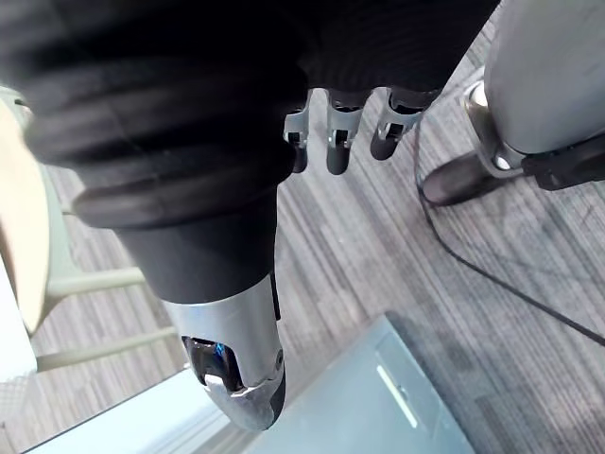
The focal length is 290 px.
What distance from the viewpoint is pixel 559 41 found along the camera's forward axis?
0.343ft

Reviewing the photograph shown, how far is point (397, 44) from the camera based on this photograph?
0.212 feet

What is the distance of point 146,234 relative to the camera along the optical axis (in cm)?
5.4

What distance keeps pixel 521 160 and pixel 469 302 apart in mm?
360

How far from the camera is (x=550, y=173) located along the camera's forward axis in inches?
6.94

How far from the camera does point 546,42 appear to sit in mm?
109

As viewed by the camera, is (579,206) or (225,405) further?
(579,206)

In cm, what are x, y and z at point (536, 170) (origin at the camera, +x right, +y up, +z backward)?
(15.6, 4.2, -18.5)

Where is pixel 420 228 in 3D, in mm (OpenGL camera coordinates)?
(223, 13, -512)

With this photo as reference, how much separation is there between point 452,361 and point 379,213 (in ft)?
0.96

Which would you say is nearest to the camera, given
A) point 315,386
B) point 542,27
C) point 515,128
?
point 542,27

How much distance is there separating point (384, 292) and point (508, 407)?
26.3 cm

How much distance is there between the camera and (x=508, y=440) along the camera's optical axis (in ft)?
1.52

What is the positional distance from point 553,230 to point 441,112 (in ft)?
0.82

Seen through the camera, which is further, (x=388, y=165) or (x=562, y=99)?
(x=388, y=165)

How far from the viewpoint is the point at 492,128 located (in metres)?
0.20

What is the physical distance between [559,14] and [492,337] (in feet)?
1.63

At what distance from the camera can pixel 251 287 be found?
6.4 cm

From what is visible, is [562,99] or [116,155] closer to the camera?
[116,155]

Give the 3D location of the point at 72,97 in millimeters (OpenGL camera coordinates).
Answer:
(-34, 21, -42)

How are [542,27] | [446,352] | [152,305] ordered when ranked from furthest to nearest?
[152,305] → [446,352] → [542,27]

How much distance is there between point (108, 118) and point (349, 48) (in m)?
0.05

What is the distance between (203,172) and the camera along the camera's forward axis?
4.9cm
